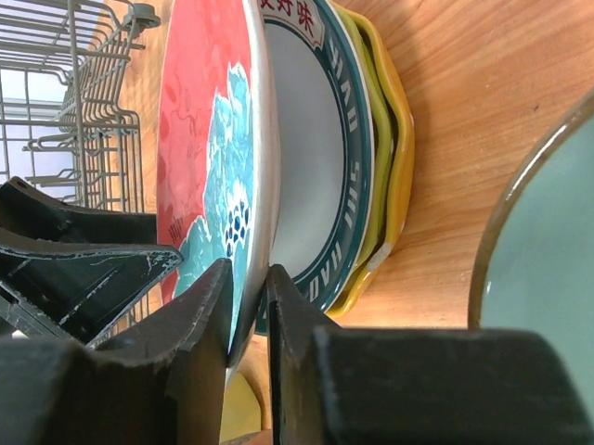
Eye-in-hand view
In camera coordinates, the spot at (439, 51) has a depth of 18.1 cm.
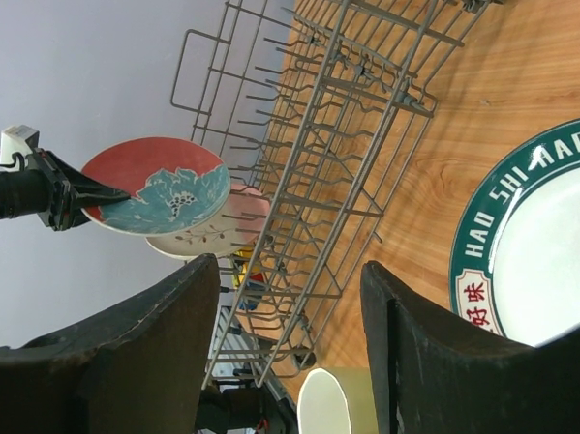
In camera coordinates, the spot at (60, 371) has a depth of 5.7 cm.
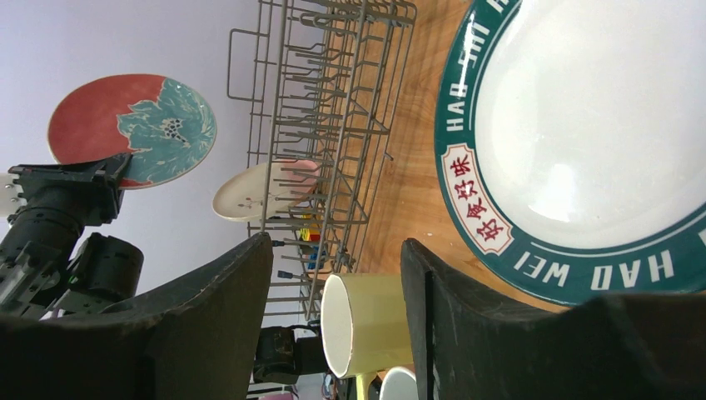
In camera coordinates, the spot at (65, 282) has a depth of 35.9 cm.
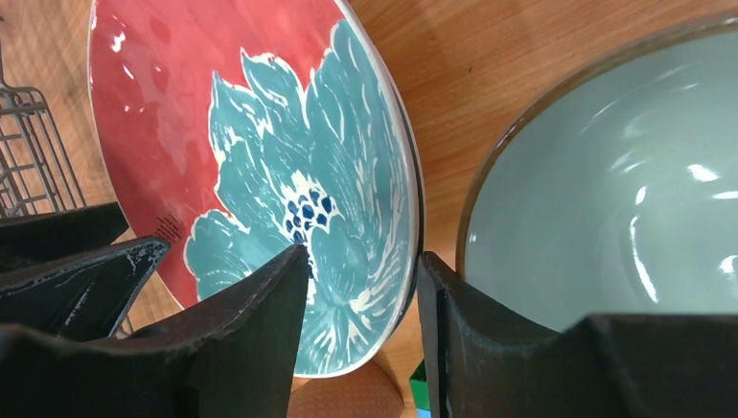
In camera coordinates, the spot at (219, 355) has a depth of 6.8 cm.
